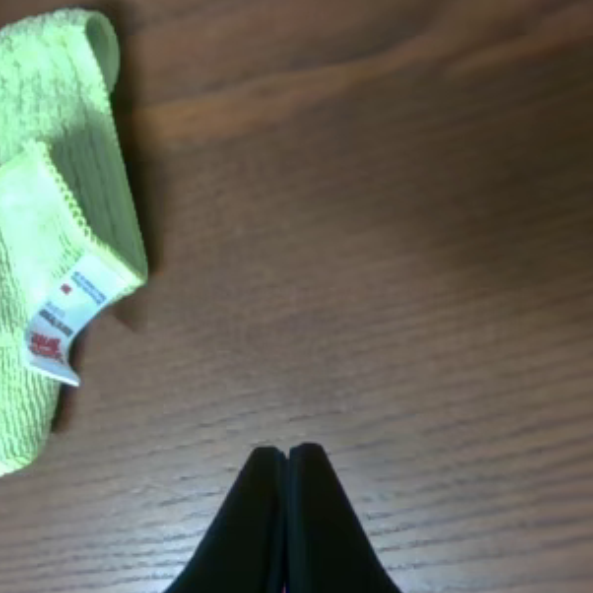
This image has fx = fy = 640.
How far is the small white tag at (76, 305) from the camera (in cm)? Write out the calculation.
Physical size ≈ 3.6 cm
Endpoints: (44, 373), (100, 258)
Size in pixels = √((100 − 44)² + (373 − 258)²) = 128 px
Depth = focal length × physical size / size in pixels = 640 × 3.6 / 128 = 18.0 cm
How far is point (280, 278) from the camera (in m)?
0.20
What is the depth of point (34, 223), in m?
0.19
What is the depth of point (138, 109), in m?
0.21
